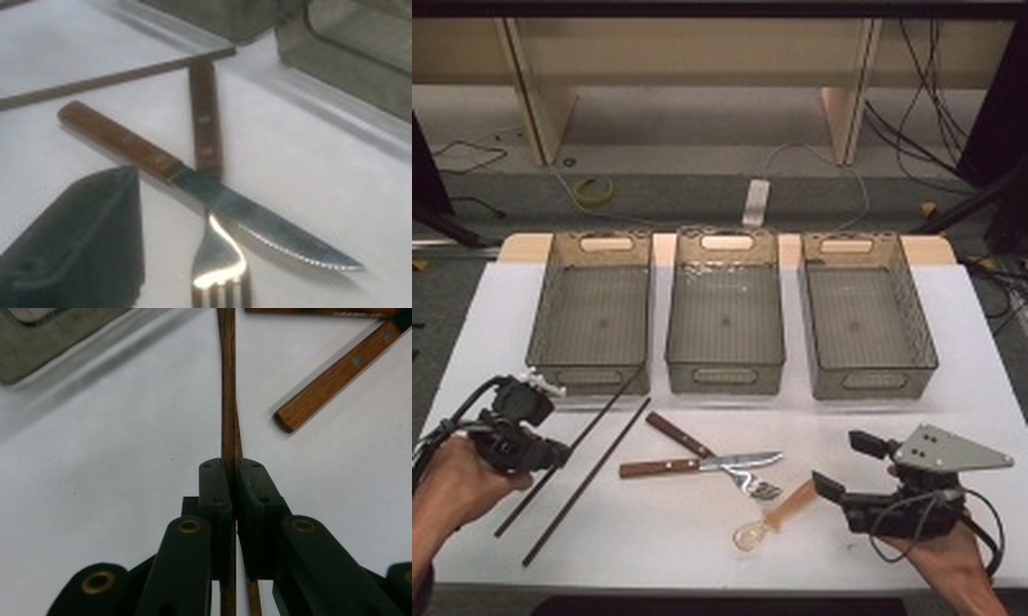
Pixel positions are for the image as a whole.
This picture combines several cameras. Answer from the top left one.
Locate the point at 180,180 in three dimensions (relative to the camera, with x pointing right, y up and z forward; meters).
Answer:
(-0.012, -0.013, 0.273)

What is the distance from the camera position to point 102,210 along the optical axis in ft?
0.275

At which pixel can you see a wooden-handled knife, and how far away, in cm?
(229, 203), 25.6 cm

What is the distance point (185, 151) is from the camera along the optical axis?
303 millimetres

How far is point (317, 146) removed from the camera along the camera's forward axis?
11.20 inches

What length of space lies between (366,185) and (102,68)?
0.203m

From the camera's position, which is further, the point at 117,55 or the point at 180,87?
the point at 117,55

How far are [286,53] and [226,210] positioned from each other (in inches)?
5.03

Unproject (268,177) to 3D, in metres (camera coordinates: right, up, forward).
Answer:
(0.031, -0.011, 0.274)

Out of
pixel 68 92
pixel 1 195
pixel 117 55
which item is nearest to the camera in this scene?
pixel 1 195

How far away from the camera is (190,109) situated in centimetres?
33.0

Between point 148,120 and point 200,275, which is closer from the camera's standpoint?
point 200,275

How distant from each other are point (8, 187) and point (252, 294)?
0.494 feet

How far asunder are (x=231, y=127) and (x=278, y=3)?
0.250ft

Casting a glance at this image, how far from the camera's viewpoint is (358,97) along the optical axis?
0.996ft

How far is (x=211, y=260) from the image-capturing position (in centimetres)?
24.1

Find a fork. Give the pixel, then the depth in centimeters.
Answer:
[221,281], 23.3 centimeters

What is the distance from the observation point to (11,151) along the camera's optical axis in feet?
1.088

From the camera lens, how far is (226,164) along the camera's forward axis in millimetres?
288
